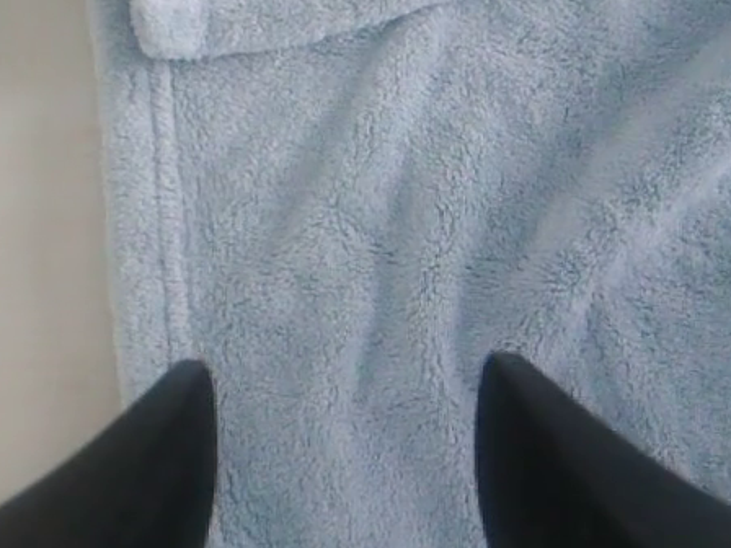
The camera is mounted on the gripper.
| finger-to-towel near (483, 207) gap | 149 mm |
